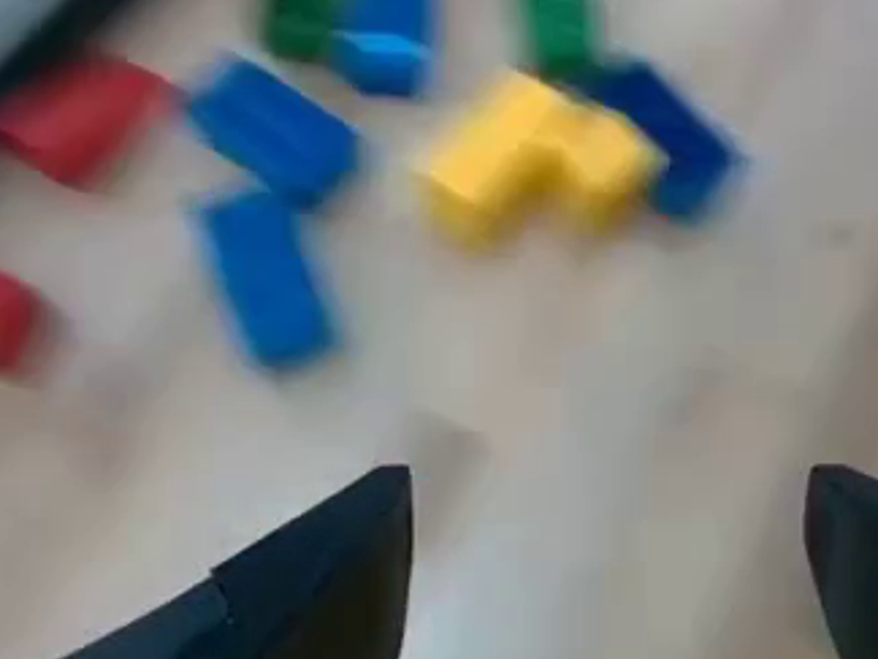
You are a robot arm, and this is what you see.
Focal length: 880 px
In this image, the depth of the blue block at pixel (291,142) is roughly 327 mm.
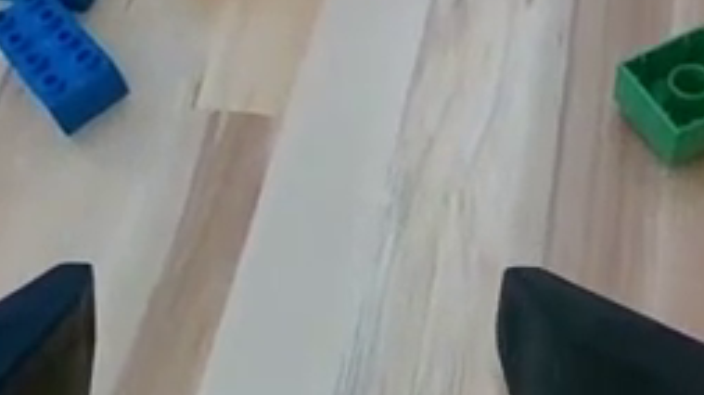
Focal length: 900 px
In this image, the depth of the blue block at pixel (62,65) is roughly 357 mm.
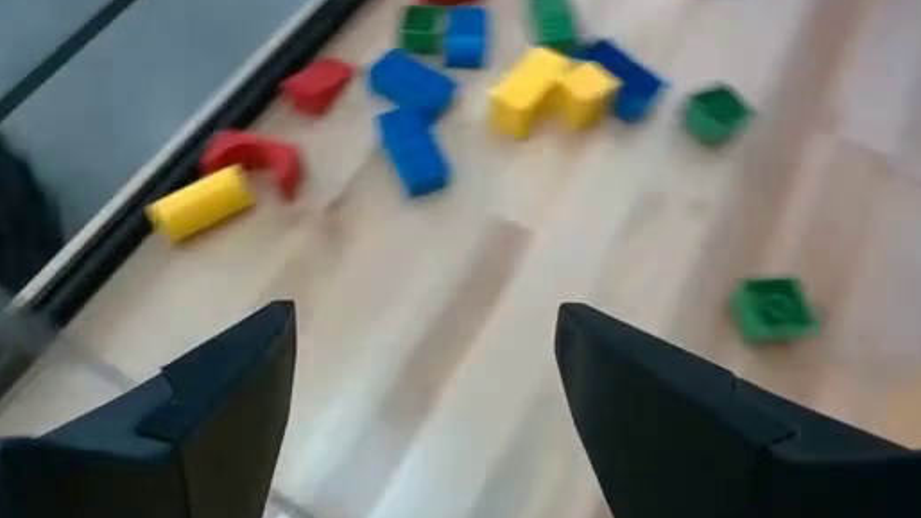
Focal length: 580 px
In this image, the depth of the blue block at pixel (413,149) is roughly 393 mm.
